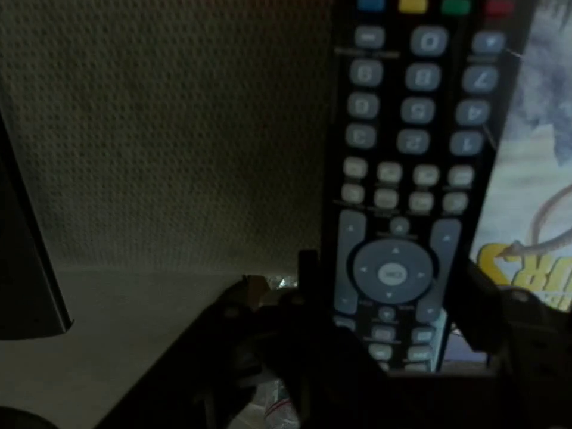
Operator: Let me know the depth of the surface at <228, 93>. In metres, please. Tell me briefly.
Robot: The range from the camera to the surface at <228, 93> is 0.154 metres.
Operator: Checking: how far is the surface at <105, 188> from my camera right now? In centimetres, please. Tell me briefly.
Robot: The camera is separated from the surface at <105, 188> by 17.9 centimetres.
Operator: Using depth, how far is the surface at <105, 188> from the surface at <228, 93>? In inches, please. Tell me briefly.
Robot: The estimated distance from the surface at <228, 93> to the surface at <105, 188> is 2.6 inches.
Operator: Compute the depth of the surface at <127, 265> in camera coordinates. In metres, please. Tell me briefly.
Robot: The surface at <127, 265> lies at roughly 0.220 metres from the camera.
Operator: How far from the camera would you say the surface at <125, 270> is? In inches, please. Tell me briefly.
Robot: The camera sees the surface at <125, 270> at a depth of 8.9 inches.
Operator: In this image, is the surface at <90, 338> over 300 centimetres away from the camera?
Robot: No.
